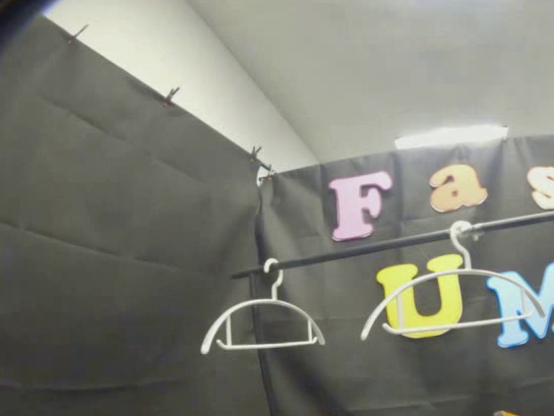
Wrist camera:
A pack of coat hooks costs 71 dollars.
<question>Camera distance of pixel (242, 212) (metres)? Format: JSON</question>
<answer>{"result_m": 1.49}</answer>
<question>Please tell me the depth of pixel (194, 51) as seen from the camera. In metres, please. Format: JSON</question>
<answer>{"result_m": 2.18}</answer>
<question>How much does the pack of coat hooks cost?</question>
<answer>71 dollars</answer>
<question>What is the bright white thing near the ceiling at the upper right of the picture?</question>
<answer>It looks like a ceiling light that is switched on.</answer>
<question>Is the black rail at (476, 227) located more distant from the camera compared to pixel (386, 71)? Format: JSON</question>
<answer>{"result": false}</answer>
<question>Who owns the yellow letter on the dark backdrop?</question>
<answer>The photo can't tell us who owns the yellow letter.</answer>
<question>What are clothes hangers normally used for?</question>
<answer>Hanging up clothes</answer>
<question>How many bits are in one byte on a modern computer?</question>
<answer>Eight bits</answer>
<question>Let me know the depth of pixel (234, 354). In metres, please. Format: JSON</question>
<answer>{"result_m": 1.07}</answer>
